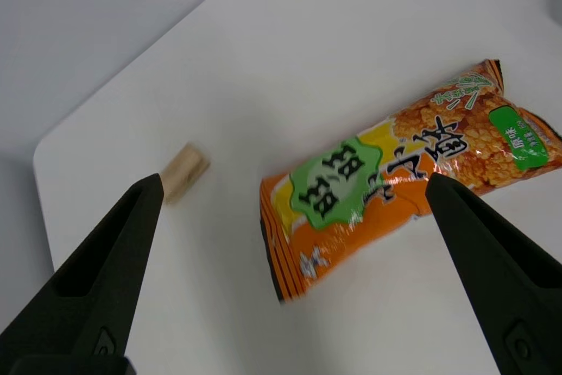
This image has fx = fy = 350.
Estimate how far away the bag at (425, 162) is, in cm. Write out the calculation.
Physical span ≈ 20.6 cm
Edges: (263, 238), (532, 113)
Span in pixels = √((532 − 263)² + (238 − 113)²) = 297 px
Distance = focal length × physical span ÷ span in pixels = 350 × 20.6 ÷ 297 = 24.3 cm
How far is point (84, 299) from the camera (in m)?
0.07
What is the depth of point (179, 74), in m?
0.41
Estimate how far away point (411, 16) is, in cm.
30.9
